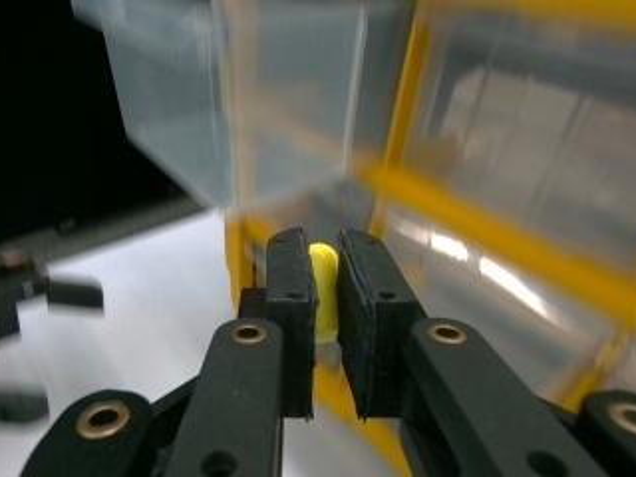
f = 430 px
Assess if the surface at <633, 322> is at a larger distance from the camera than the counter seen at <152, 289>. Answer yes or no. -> No.
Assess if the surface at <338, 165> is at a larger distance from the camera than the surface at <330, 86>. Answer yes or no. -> Yes.
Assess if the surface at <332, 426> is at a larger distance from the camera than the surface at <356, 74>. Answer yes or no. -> Yes.
